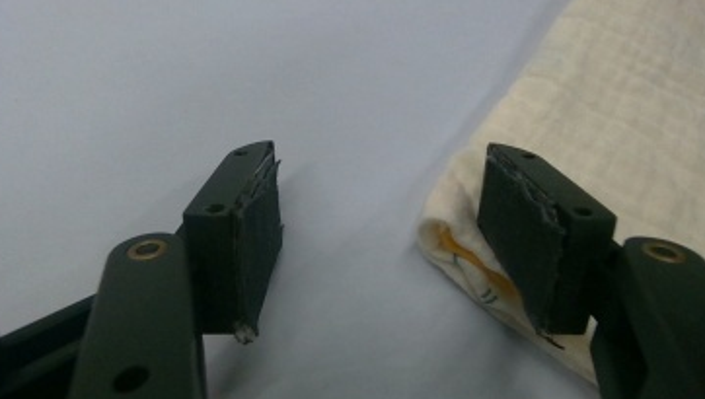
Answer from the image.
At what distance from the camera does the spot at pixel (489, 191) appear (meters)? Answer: Close to 0.10 m.
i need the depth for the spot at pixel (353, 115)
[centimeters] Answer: It's roughly 12 cm from the lens.
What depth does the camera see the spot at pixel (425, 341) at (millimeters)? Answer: Somewhere near 99 mm.
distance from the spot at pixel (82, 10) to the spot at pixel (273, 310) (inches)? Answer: Just about 5 in.
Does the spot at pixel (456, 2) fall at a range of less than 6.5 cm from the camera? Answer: no
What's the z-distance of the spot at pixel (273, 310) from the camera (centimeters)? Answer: 10 cm, roughly.
